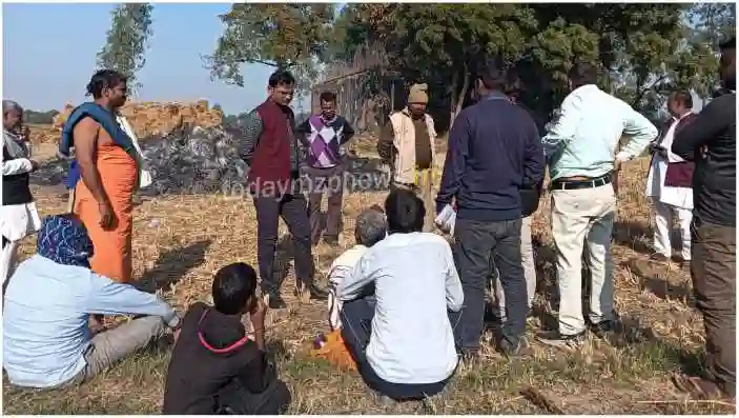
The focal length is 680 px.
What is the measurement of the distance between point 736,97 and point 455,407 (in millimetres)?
2132

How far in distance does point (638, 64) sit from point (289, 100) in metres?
20.7

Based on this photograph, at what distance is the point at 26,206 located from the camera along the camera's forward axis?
5121mm

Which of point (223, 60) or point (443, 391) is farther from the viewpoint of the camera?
point (223, 60)

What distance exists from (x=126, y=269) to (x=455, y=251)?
2.41 meters

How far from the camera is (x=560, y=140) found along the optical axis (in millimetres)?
4414

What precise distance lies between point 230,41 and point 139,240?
2734 cm

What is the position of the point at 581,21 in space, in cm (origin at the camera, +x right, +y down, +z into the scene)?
(694, -611, 2236)

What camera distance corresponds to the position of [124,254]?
497 cm

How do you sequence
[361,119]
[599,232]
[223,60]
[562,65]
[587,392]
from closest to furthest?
1. [587,392]
2. [599,232]
3. [562,65]
4. [361,119]
5. [223,60]

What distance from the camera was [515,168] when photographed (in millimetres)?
4230

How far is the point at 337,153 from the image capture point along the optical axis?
7699 mm

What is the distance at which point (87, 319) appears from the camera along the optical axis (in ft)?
12.7

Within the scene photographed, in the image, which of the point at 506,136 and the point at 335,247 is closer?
the point at 506,136

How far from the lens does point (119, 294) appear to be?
12.5ft

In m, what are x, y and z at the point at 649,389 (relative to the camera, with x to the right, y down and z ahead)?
(1.60, 1.03, 3.91)

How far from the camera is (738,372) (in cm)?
355

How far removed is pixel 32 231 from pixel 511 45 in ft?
58.5

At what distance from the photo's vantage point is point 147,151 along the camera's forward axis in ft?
48.4

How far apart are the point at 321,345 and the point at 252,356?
1.22m

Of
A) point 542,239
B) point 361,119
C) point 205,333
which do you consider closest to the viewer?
point 205,333

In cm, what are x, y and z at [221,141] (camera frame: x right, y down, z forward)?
(-319, -145, 1471)

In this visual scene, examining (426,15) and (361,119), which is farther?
(361,119)
